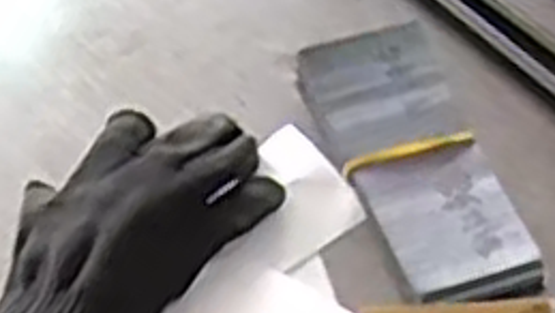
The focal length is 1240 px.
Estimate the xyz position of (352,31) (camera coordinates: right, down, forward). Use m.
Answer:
(0.042, -0.070, 0.704)

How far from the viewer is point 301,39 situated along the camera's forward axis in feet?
2.324

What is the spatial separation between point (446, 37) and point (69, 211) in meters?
0.234

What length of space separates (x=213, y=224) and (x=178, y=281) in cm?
3.3

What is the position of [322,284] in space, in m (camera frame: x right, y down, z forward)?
(0.022, 0.062, 0.607)

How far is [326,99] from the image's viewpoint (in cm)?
66.2

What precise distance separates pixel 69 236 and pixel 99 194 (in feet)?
0.086

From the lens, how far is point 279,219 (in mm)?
626

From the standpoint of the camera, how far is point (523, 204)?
2.075 feet

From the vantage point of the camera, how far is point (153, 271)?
58.5cm

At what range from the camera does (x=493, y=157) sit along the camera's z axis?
0.650 meters

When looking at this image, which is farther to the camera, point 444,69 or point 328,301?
point 444,69

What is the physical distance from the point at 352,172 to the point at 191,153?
84 millimetres

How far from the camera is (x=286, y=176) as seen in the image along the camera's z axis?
64.9 cm

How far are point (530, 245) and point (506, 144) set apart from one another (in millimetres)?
66

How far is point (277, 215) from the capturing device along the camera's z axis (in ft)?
2.055

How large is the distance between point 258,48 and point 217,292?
0.168 m

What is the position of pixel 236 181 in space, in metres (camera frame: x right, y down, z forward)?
(-0.020, 0.012, 0.621)

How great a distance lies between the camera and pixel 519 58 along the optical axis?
0.689 m
